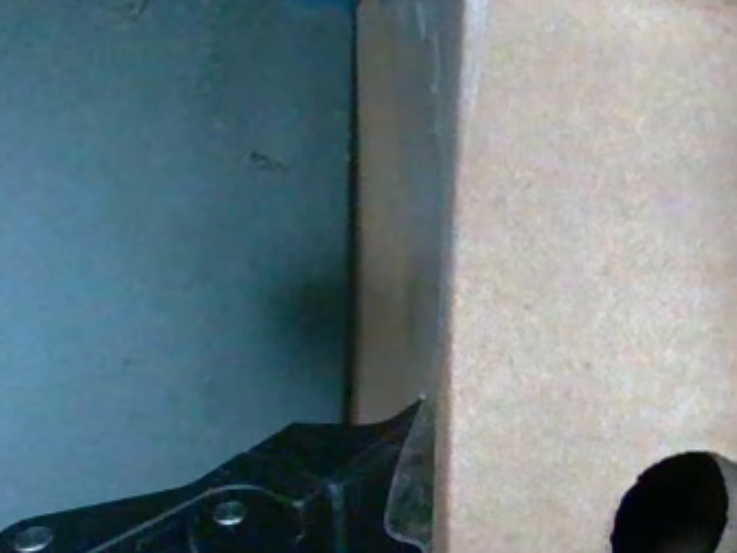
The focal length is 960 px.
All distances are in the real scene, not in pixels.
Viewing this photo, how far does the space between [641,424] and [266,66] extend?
0.158 meters

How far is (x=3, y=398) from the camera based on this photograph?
0.794 ft

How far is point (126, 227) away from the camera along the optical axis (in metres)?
0.240

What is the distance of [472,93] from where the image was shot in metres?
0.103

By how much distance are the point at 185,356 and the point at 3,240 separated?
48mm

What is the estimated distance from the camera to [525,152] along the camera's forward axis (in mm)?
104

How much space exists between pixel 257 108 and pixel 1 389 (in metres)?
0.090

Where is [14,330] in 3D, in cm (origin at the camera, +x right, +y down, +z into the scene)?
(-8.1, 1.3, 24.0)

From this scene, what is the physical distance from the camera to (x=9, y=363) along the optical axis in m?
0.241

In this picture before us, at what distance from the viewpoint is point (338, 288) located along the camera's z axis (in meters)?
0.251

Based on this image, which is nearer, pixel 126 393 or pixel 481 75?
pixel 481 75

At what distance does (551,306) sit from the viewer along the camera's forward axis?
0.105 m

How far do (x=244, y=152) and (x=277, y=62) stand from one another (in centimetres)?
2.3

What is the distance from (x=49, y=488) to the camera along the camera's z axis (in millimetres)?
247

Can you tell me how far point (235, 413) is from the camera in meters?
0.251

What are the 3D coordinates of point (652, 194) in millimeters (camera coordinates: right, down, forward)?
(32, -9, 105)

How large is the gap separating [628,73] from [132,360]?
0.170m

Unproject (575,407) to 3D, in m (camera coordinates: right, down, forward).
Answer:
(0.023, 0.015, 0.105)

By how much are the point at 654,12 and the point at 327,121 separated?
0.145 meters

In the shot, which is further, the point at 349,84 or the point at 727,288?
the point at 349,84

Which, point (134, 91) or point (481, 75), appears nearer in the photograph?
point (481, 75)
